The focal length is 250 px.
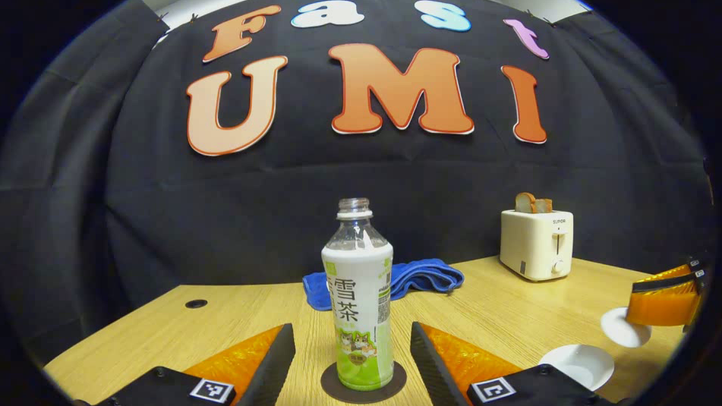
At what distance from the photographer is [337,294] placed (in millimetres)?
163

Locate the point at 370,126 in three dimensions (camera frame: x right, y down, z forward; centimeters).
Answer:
(2.4, -19.9, 53.1)

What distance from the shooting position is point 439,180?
0.567 meters

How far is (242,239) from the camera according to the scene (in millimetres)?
533

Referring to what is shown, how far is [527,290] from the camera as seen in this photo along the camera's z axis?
360mm

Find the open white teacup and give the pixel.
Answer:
(577, 364)

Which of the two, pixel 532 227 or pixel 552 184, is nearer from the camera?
pixel 532 227

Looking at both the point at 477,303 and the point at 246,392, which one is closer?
the point at 246,392

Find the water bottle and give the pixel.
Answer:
(356, 304)

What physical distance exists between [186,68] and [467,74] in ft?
2.761

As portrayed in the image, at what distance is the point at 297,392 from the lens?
16.4 centimetres

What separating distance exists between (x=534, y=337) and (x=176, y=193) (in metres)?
0.788

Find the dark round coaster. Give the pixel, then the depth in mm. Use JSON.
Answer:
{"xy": [364, 397], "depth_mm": 154}

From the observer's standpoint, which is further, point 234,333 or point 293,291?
point 293,291

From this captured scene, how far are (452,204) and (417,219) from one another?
0.101 meters

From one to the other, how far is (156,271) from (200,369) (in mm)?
711

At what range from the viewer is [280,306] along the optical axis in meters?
0.408

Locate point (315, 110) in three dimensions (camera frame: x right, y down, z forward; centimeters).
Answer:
(-10.1, -24.3, 51.5)

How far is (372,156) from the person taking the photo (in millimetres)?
540

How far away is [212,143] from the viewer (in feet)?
1.626

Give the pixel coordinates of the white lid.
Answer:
[624, 327]
